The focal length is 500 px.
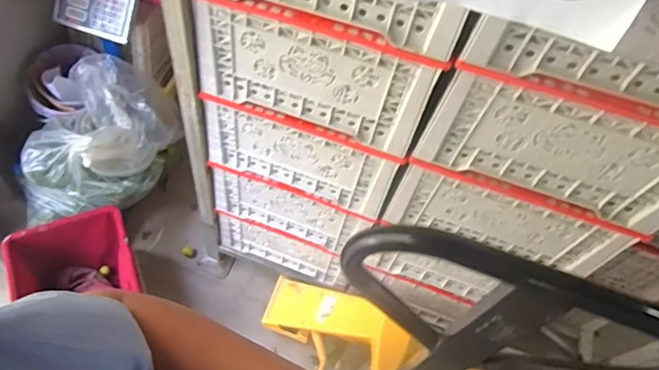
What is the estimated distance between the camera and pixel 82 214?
1.370 metres

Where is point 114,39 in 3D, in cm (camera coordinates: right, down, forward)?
(-60.7, -40.9, 135.5)

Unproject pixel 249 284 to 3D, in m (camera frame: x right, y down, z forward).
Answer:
(-0.262, 0.322, 1.589)

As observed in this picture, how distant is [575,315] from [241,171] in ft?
3.705

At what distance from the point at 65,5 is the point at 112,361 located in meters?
1.334

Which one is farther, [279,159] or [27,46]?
[27,46]

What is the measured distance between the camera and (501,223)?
1032 mm

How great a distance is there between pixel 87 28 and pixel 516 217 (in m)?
1.194

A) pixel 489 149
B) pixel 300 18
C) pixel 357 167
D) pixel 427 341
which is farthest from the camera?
pixel 357 167

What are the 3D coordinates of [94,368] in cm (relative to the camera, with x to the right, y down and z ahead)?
(-13.7, 10.7, 27.2)

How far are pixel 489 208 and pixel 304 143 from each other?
377 mm

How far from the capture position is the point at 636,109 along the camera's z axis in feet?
2.440

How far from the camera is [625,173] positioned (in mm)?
848

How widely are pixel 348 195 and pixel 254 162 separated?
22.3 centimetres

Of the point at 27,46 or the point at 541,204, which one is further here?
the point at 27,46

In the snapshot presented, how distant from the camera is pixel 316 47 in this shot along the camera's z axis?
0.815 m

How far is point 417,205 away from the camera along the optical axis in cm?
106.0

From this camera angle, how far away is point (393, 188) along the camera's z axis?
1.030 metres

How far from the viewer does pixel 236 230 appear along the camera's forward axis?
4.772 ft

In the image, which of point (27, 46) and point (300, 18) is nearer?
point (300, 18)

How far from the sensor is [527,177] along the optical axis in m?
0.910

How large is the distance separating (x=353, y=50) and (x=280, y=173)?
40.9cm

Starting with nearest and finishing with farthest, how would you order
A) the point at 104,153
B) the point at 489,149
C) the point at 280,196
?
the point at 489,149
the point at 280,196
the point at 104,153
